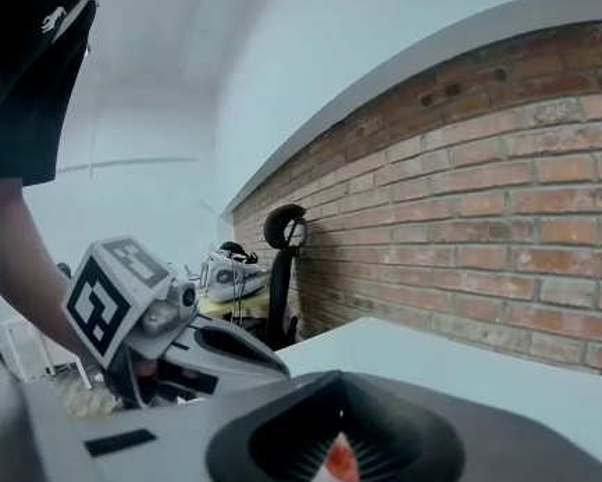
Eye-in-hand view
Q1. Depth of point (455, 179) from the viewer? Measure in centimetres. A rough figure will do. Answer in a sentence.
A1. From the viewpoint of this photo, point (455, 179) is 38 centimetres away.

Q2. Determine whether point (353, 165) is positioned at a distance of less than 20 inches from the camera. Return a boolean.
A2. False

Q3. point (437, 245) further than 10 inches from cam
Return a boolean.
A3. True

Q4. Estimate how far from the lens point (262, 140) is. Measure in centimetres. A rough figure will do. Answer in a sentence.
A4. From the viewpoint of this photo, point (262, 140) is 101 centimetres away.

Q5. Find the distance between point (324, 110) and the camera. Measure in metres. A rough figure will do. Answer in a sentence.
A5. The depth of point (324, 110) is 0.60 metres.

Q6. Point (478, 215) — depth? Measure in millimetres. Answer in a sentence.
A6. From the viewpoint of this photo, point (478, 215) is 338 millimetres away.

